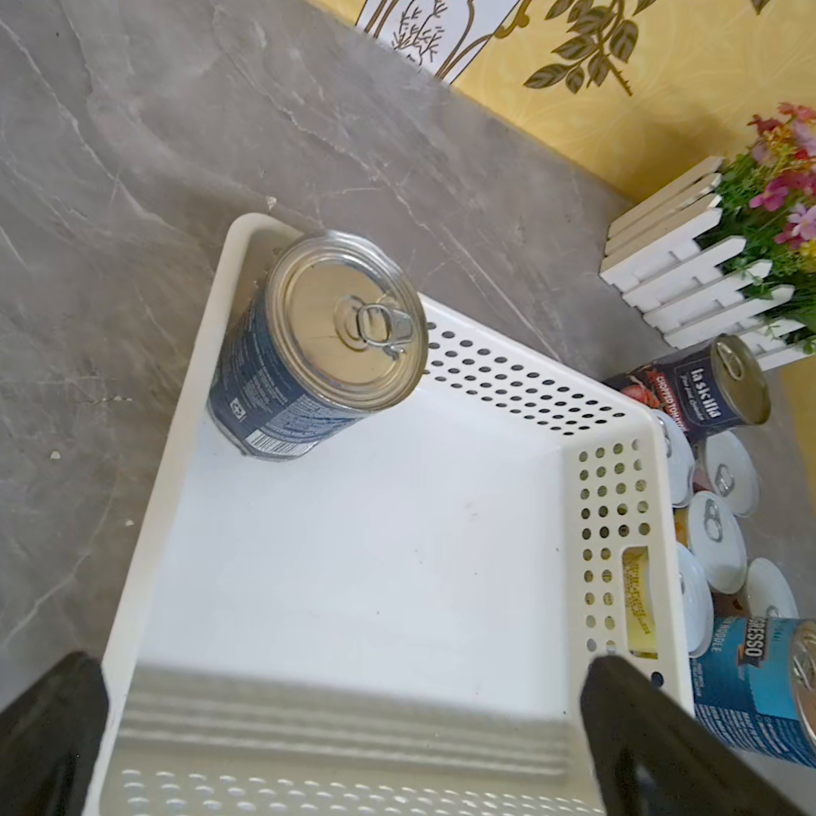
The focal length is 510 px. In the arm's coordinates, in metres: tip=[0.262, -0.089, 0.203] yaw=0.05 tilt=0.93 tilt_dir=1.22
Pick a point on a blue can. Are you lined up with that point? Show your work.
Blue can: pixel (777, 688)
Where the gripper would land if lowered straight down: (157, 629)
Gap right in the image ~ 0.368 m
Gap up in the image ~ -0.038 m
Image right, in the arm's axes = (cos(yaw), sin(yaw)) = (cos(0.05), sin(0.05)) = (0.999, 0.050)
Image up, in the arm's axes = (-sin(yaw), cos(yaw)) = (-0.050, 0.999)
Move = gap right * image right + gap up * image up = 0.368 * (0.999, 0.050) + (-0.038) * (-0.050, 0.999) = (0.370, -0.020) m
Target = tip + move = (0.262, -0.089) + (0.370, -0.020) = (0.632, -0.109) m
Distance to move = sqrt(0.370**2 + (-0.020)**2) = 0.371 m
Lined up (within 0.02 m)? 0.371 >= 0.02, so no
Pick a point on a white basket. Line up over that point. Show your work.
White basket: pixel (369, 615)
Where the gripper would land if lowered straight down: (157, 629)
Gap right in the image ~ 0.127 m
Gap up in the image ~ 0.004 m
Image right, in the arm's axes = (cos(yaw), sin(yaw)) = (cos(0.05), sin(0.05)) = (0.999, 0.050)
Image up, in the arm's axes = (-sin(yaw), cos(yaw)) = (-0.050, 0.999)
Move = gap right * image right + gap up * image up = 0.127 * (0.999, 0.050) + 0.004 * (-0.050, 0.999) = (0.127, 0.010) m
Target = tip + move = (0.262, -0.089) + (0.127, 0.010) = (0.389, -0.079) m
Distance to move = sqrt(0.127**2 + 0.010**2) = 0.127 m
Already lined up (within 0.02 m)? 0.127 >= 0.02, so no
